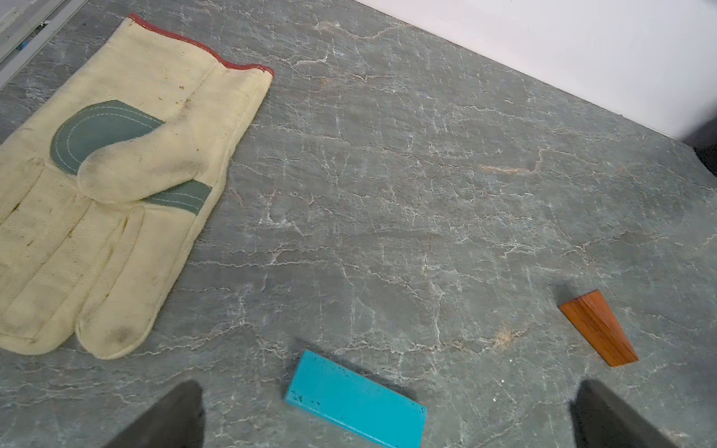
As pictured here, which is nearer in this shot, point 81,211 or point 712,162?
point 81,211

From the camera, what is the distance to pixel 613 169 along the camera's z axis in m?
0.474

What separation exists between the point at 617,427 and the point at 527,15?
52.3 cm

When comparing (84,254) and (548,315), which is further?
(548,315)

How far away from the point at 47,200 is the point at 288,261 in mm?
155

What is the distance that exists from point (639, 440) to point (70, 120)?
34.8 centimetres

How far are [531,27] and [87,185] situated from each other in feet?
1.708

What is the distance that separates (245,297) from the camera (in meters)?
0.273

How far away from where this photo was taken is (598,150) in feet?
1.585

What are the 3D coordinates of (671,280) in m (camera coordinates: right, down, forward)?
(0.354, 0.059, 0.413)

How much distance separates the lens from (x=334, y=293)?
0.960 feet

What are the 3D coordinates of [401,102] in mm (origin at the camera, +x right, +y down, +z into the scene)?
(49, -128, 408)

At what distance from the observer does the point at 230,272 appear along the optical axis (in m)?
0.277

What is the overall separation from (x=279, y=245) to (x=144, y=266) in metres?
0.088

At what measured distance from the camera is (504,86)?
484mm

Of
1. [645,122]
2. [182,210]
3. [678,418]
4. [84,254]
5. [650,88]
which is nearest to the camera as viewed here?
[84,254]

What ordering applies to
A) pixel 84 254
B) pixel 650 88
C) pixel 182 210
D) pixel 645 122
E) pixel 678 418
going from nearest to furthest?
pixel 84 254, pixel 182 210, pixel 678 418, pixel 650 88, pixel 645 122

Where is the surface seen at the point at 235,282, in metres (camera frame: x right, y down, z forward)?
(-0.085, 0.037, 0.275)

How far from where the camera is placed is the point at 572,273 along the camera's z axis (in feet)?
1.222

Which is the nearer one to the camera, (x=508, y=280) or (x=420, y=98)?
(x=508, y=280)

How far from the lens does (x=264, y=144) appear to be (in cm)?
33.1

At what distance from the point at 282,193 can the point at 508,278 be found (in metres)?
0.215

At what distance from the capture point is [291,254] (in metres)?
0.296
